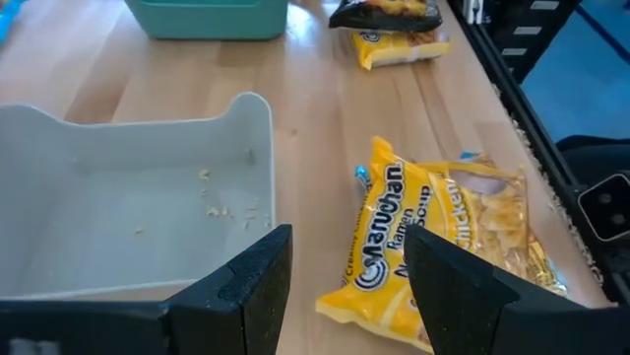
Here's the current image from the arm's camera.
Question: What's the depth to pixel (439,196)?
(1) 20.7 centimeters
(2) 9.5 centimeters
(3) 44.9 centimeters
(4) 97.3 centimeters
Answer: 1

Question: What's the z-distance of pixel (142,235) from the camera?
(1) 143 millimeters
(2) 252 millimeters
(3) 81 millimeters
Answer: 2

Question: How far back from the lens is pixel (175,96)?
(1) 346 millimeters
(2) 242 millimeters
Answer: 1

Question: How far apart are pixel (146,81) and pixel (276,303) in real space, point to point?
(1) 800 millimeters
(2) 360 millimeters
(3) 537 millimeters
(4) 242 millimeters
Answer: 2

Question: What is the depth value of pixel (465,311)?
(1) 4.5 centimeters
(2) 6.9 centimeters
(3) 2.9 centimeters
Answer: 2

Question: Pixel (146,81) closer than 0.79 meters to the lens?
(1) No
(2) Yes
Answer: 2

